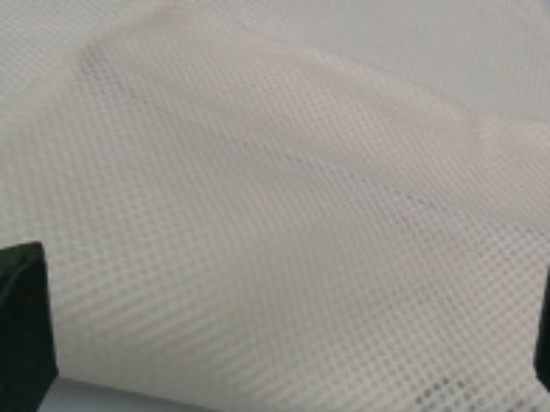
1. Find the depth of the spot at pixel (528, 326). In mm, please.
Approx. 235 millimetres.
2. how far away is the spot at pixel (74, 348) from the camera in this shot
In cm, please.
Approx. 18.8 centimetres.
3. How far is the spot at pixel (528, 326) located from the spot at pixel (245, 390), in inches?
Approx. 4.5 inches.
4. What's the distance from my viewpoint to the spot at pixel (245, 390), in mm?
Approx. 198 millimetres.
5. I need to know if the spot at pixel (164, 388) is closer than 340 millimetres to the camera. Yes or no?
Yes.
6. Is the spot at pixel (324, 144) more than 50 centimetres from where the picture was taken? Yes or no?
No.
